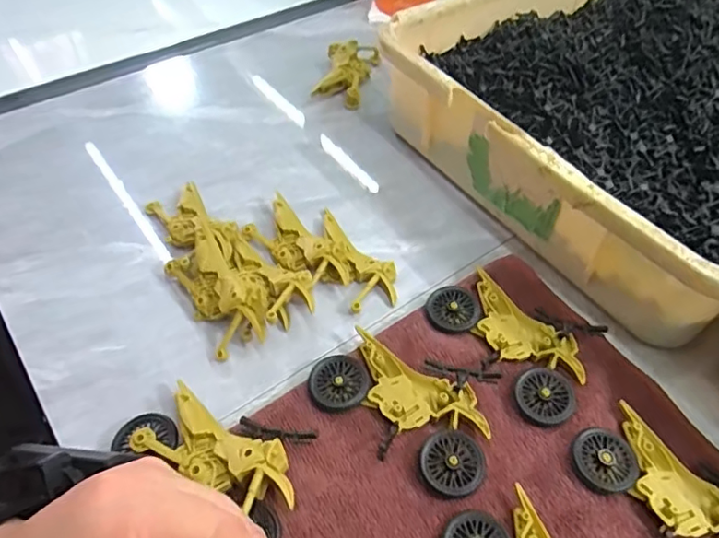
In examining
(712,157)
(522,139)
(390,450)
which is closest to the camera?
(390,450)

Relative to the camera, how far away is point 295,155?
20.25 inches

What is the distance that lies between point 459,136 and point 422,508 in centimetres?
28.6

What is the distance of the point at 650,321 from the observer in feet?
1.242

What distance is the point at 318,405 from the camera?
34.9cm

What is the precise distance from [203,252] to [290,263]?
0.065m

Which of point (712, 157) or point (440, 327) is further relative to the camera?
point (712, 157)

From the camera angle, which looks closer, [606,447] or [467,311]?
[606,447]

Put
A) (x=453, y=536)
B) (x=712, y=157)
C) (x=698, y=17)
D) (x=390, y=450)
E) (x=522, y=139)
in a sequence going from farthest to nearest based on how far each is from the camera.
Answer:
(x=698, y=17) > (x=712, y=157) > (x=522, y=139) > (x=390, y=450) > (x=453, y=536)

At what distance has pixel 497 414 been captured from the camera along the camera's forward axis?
352mm

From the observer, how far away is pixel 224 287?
0.388m

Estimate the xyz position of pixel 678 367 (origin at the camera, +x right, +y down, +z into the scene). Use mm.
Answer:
(225, 69, 390)

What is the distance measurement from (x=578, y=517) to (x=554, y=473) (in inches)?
1.02

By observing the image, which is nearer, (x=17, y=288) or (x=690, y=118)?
(x=17, y=288)

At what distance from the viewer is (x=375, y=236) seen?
45.5cm

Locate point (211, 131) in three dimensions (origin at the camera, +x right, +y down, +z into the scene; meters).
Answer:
(-0.142, -0.132, 0.532)

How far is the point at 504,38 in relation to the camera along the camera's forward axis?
1.733 feet

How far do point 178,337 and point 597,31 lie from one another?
49.0 centimetres

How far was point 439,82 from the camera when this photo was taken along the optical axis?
0.429m

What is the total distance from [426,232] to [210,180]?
0.197m

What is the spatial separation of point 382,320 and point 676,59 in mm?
379

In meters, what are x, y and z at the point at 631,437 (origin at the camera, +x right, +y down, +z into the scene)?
(0.167, 0.103, 0.339)

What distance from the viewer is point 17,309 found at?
0.398m
